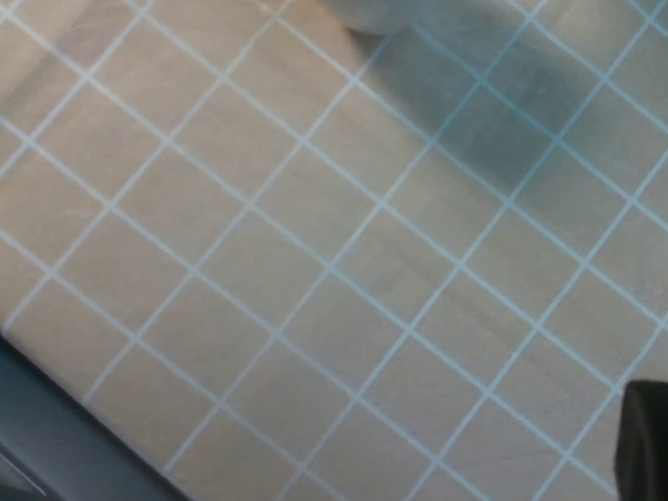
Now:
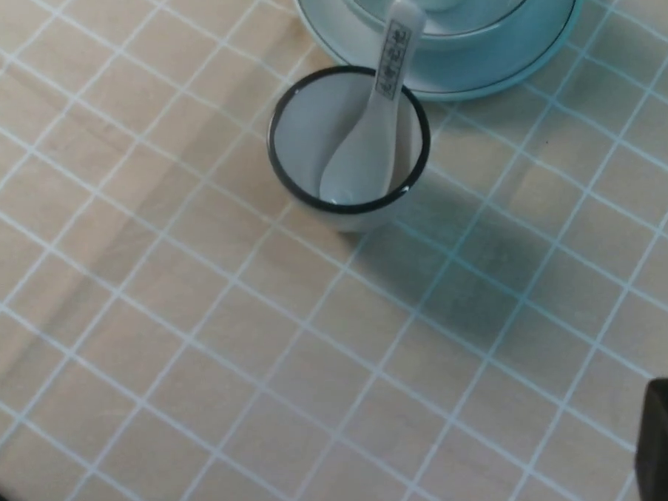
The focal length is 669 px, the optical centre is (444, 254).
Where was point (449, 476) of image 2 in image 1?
[451, 325]
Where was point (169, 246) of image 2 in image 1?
[148, 27]
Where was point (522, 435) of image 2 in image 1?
[536, 290]
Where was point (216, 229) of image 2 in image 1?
[204, 14]
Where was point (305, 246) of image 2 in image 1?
[310, 47]
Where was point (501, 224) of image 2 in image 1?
[542, 49]
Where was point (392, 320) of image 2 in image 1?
[404, 146]
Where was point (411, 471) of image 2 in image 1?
[409, 314]
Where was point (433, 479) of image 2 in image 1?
[433, 326]
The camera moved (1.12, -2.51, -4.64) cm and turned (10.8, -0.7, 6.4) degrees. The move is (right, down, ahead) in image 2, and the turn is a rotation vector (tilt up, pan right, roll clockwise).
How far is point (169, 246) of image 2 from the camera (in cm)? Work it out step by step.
Match in image 1: (148, 27)
Lens distortion: small
Without the rotation = (148, 27) rotated by (-10.8, 0.7, -6.4) degrees = (154, 193)
Shift in y = 193 - 246 = -53 px
Pixels from centre = 193 - 254 = -61 px
Depth = (focal length * move down - pixels from centre * move ahead) / shift = (669 * (-2.51) - (-61) * (-4.64)) / (-53) = (-1679.19 - 283.04) / (-53) = -1962.23 / (-53) = 37.0 cm
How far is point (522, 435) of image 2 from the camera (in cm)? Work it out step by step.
Match in image 1: (536, 290)
Lens distortion: small
Without the rotation = (536, 290) rotated by (-10.8, 0.7, -6.4) degrees = (558, 408)
Shift in x = 558 - 522 = 36 px
Pixels from centre = 558 - 444 = 114 px
Depth = (focal length * move right - pixels from centre * move ahead) / shift = (669 * 1.12 - 114 * (-4.64)) / 36 = (749.28 - (-528.96)) / 36 = 1278.24 / 36 = 35.5 cm
